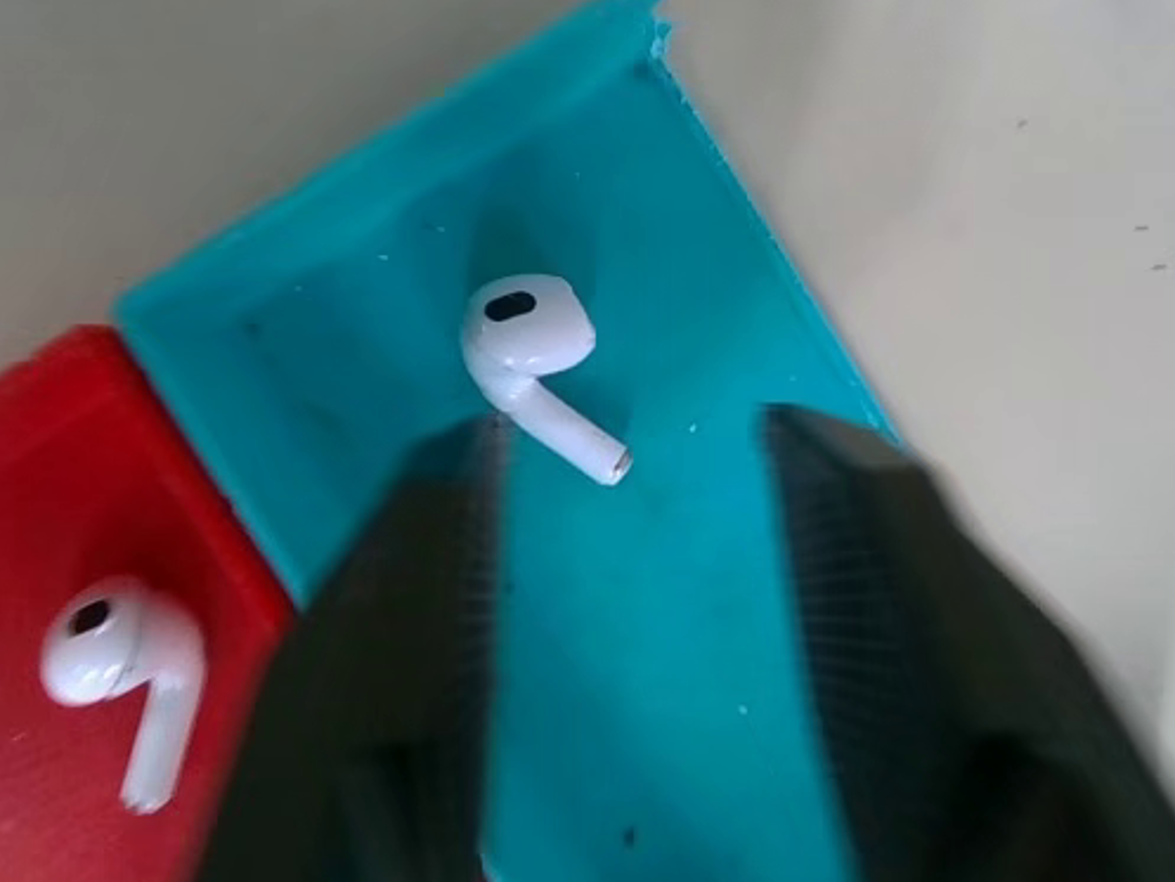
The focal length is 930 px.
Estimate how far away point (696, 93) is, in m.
0.149
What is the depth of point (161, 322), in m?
0.125
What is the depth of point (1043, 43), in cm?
15.3
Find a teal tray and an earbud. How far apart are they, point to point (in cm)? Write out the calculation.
Teal tray: at (660, 798), depth ≈ 13.0 cm
Earbud: at (530, 332), depth ≈ 12.6 cm
Offset in the image plane ≈ 6.8 cm
Depth offset = 13.0 − 12.6 = 0.4 cm
Total distance = √(offset in the image plane² + depth offset²) = √(6.8² + 0.4²) = 6.8 cm
